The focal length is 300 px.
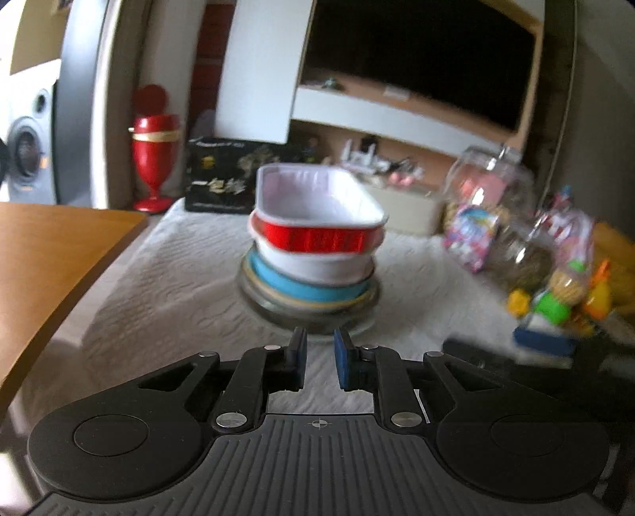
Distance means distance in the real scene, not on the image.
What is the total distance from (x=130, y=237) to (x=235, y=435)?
28.7 cm

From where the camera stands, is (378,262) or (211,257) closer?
(211,257)

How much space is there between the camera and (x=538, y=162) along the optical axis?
1.96 metres

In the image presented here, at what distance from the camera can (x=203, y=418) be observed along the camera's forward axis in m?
0.07

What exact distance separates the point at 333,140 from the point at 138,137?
131.5 centimetres

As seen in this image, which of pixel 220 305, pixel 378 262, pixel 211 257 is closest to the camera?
pixel 220 305

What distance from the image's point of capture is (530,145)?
1.89 meters

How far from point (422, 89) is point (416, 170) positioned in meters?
0.66

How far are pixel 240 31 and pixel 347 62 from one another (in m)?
0.70

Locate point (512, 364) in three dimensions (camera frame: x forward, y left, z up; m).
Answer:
(0.114, -0.093, -0.049)

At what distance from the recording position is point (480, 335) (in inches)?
15.86

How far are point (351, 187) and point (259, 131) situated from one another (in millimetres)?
1538

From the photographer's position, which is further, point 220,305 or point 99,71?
point 99,71

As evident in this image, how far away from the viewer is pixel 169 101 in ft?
4.48

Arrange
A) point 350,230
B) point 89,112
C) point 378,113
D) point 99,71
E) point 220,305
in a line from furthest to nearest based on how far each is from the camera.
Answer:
point 378,113, point 89,112, point 99,71, point 220,305, point 350,230

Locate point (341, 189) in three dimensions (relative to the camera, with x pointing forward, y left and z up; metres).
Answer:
(0.372, -0.029, 0.093)

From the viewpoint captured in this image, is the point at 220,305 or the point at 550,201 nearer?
the point at 220,305

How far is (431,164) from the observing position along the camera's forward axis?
215.7 centimetres

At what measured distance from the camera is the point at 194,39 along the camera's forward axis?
1290 mm

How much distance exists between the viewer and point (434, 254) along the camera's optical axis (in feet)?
2.06

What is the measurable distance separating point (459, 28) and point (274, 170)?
213.6cm

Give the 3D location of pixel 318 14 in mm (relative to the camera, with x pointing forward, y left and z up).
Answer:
(1370, -2, 1539)

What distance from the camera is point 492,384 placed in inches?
2.80
